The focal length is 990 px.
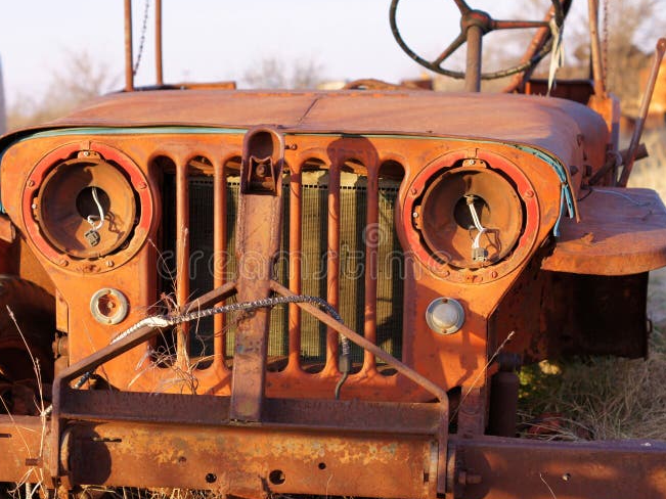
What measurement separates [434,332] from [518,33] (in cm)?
1936

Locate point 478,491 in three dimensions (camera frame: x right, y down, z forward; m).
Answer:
(0.38, 0.64, 2.62)

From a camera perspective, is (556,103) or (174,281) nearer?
(174,281)

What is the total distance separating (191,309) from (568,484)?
1.10 metres

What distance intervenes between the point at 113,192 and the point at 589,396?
8.65 feet

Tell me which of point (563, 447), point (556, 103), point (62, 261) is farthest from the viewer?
point (556, 103)

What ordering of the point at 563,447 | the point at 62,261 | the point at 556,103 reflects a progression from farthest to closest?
1. the point at 556,103
2. the point at 62,261
3. the point at 563,447

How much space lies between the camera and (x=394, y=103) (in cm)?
357

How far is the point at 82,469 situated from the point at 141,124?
104 centimetres

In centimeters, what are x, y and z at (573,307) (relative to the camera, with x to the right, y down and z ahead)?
(100, 24, 414)

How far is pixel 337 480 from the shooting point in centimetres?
264

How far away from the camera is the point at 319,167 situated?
124 inches

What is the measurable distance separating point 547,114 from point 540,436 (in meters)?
1.17

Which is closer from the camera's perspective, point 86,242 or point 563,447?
point 563,447

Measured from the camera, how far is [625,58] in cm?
2142

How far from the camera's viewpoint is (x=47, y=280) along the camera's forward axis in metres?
3.97

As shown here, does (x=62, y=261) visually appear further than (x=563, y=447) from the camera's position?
Yes

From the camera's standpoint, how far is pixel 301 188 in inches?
119

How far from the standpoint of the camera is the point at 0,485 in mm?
3564

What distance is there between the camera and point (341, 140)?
9.85ft

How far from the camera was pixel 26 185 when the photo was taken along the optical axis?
3064mm

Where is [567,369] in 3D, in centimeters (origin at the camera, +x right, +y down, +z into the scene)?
(119, 61, 502)

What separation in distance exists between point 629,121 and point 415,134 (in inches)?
555
